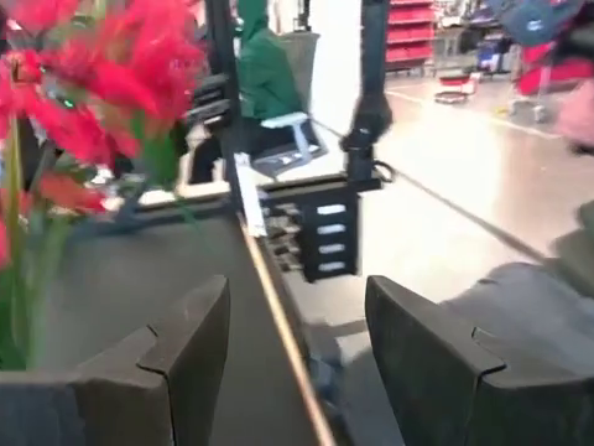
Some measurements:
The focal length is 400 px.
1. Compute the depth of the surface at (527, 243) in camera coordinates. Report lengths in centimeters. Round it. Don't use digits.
Two hundred forty-six centimetres.
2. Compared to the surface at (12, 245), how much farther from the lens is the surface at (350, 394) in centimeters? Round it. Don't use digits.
Twenty centimetres.
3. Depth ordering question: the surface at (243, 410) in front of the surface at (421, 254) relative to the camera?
Yes.
